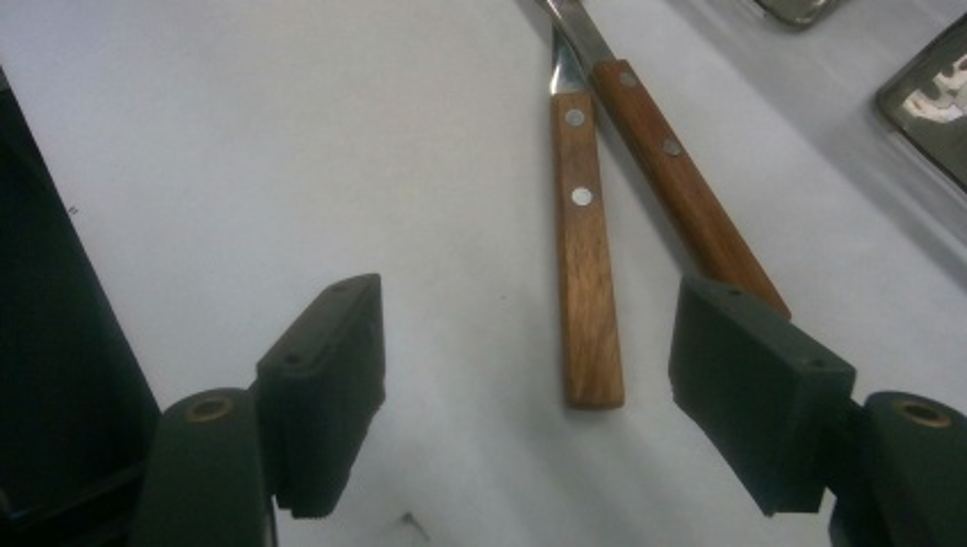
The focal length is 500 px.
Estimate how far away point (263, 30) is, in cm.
18.3
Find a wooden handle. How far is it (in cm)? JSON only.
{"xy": [717, 245], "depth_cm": 14.3}
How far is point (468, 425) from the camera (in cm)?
14.1
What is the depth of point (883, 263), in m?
0.153
